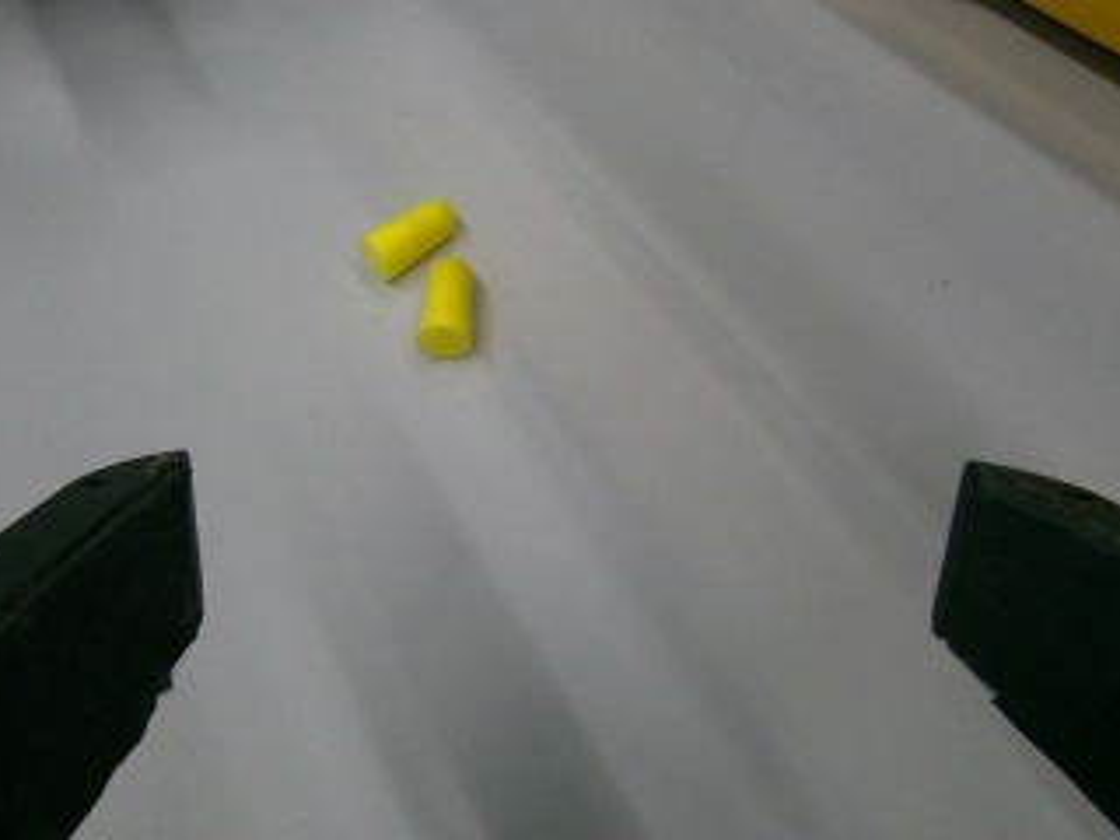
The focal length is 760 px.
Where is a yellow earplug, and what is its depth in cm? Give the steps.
Position in the image: (411, 236)
Endpoints: (368, 264), (449, 210)
Size in the image = √((449 − 368)² + (264 − 210)²) = 97 px
Physical size ≈ 2.5 cm
Depth = focal length × physical size / size in the image = 760 × 2.5 / 97 = 19.6 cm
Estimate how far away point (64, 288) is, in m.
0.206
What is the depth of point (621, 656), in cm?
14.2
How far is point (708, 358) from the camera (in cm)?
17.0
